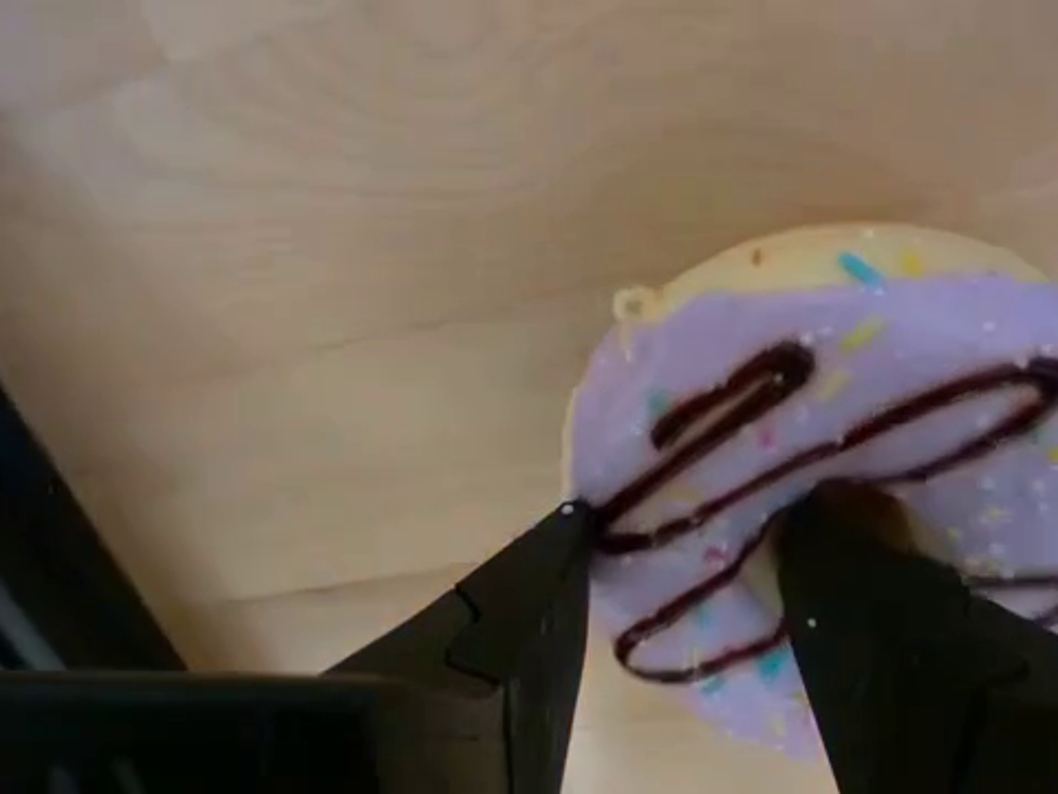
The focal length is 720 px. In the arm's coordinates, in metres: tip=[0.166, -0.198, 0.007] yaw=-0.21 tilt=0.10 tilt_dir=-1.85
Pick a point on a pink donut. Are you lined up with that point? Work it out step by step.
Pink donut: pixel (856, 497)
Spot straight below the gripper: (663, 528)
Gap right in the image ≈ 0.024 m
Gap up in the image ≈ 0.014 m
Image right, in the arm's axes = (cos(yaw), sin(yaw)) = (cos(-0.21), sin(-0.21)) = (0.978, -0.208)
Image up, in the arm's axes = (-sin(yaw), cos(yaw)) = (0.208, 0.978)
Move = gap right · image right + gap up · image up = 0.024 · (0.978, -0.208) + 0.014 · (0.208, 0.978) = (0.026, 0.009) m
New position = tip + move = (0.166, -0.198) + (0.026, 0.009) = (0.192, -0.189) m
Distance to move = √(0.026² + 0.009²) = 0.028 m
Lined up (within 0.02 m)? 0.028 ≥ 0.02, so no
